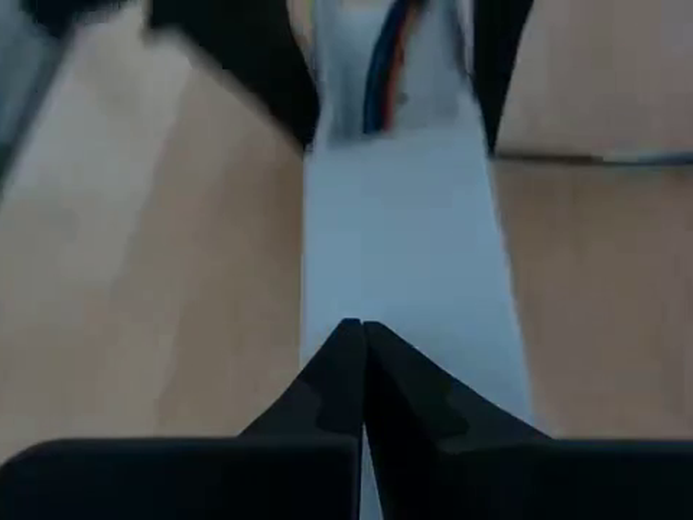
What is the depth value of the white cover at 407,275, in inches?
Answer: Looks like 4.4 inches.
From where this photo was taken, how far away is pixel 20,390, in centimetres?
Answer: Looks like 19.7 centimetres.
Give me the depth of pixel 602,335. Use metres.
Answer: About 0.134 metres.
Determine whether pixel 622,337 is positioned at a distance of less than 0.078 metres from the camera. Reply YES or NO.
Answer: NO.
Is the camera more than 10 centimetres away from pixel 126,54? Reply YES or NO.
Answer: YES.
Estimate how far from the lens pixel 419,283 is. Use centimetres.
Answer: About 11.1 centimetres from the camera.
